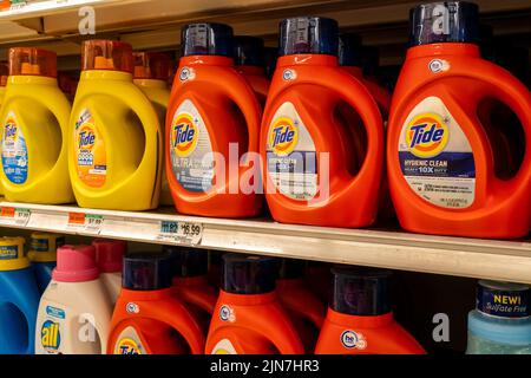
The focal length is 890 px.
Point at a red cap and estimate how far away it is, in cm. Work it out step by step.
Location: (106, 56)
Opposite edges: (83, 53), (131, 58)
Apparent size = √((131 − 83)² + (58 − 53)²) = 48 px
Physical size ≈ 7.1 cm
Distance = focal length × physical size ÷ apparent size = 890 × 7.1 ÷ 48 = 131.6 cm
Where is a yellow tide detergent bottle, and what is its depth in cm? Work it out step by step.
Location: (113, 134)
Opposite edges: (103, 40), (122, 209)
Apparent size = √((122 − 103)² + (209 − 40)²) = 170 px
Physical size ≈ 24.9 cm
Distance = focal length × physical size ÷ apparent size = 890 × 24.9 ÷ 170 = 130.4 cm
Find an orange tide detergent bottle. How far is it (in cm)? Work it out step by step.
Location: (318, 134)
Opposite edges: (303, 18), (332, 226)
Apparent size = √((332 − 303)² + (226 − 18)²) = 210 px
Physical size ≈ 26.9 cm
Distance = focal length × physical size ÷ apparent size = 890 × 26.9 ÷ 210 = 114.0 cm
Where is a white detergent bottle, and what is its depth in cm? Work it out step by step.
Location: (73, 306)
Opposite edges: (69, 353), (80, 246)
Apparent size = √((80 − 69)² + (353 − 246)²) = 108 px
Physical size ≈ 16.6 cm
Distance = focal length × physical size ÷ apparent size = 890 × 16.6 ÷ 108 = 136.8 cm
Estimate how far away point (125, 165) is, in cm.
131.7
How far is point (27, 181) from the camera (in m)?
1.394
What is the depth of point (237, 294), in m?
1.217
